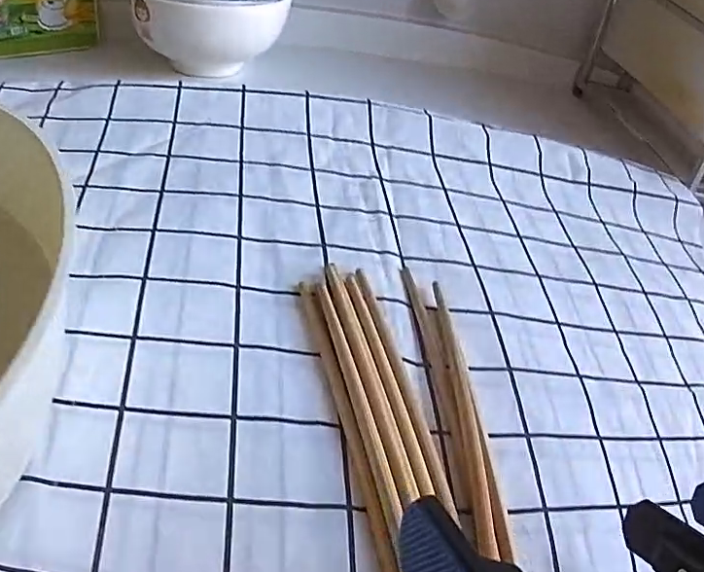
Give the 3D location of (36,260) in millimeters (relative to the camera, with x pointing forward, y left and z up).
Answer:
(246, 143, 14)

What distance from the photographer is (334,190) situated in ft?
1.254

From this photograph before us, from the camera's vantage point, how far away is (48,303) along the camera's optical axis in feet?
0.526

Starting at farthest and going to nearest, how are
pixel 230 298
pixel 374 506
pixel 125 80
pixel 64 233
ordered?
pixel 125 80 → pixel 230 298 → pixel 374 506 → pixel 64 233

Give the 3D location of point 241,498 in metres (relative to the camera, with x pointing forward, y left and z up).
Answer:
(0.216, 0.040, -0.082)

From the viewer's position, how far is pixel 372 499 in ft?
0.750

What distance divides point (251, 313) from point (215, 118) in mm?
185

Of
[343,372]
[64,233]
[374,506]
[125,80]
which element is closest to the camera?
[64,233]

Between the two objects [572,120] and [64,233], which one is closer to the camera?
[64,233]

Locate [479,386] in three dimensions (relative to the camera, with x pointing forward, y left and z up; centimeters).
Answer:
(29.2, -6.5, -4.8)

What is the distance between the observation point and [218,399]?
246mm

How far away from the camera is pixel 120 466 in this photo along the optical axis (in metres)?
0.211

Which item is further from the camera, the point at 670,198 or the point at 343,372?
the point at 670,198

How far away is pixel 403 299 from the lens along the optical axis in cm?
32.1

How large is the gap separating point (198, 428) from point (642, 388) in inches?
10.03

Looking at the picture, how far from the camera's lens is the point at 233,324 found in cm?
27.9

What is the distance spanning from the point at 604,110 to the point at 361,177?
39.6 centimetres

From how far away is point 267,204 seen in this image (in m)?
0.353

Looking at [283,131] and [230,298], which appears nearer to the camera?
[230,298]

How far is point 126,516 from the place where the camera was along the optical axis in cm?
19.7

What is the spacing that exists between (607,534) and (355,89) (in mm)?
408

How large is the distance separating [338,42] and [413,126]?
193 mm

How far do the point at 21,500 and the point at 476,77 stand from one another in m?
0.591
